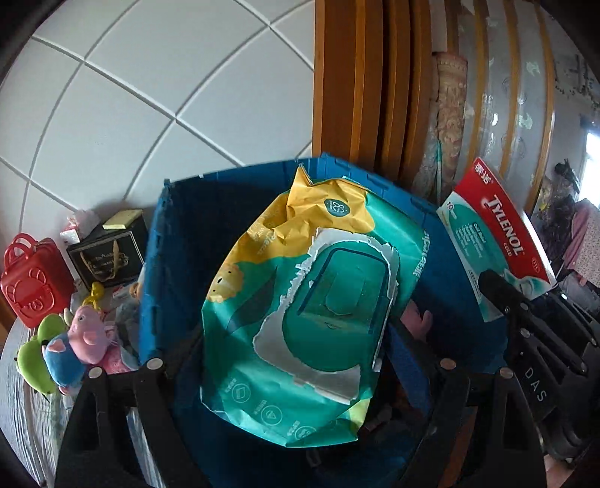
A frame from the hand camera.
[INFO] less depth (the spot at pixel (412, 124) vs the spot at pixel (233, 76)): The spot at pixel (233, 76)
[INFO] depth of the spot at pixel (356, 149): 27.6 inches
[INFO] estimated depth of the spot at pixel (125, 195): 22.4 inches
